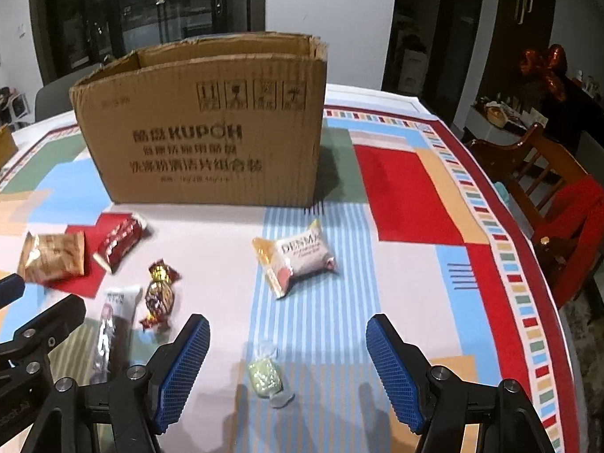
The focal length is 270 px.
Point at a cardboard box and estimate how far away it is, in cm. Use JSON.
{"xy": [218, 119], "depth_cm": 19.3}
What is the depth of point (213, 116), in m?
0.191
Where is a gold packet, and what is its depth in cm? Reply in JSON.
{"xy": [56, 256], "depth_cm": 18.9}
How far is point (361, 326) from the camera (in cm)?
19.1
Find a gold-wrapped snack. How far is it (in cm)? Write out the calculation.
Position in the image: (304, 252)
Edge pixels: (263, 269), (326, 243)
Size in the image = sqrt((326 - 263)^2 + (269 - 243)^2) = 68 px
Actual size: about 5.3 cm
Depth = focal length * actual size / size in the image = 270 * 5.3 / 68 = 21.0 cm
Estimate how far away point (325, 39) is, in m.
1.011
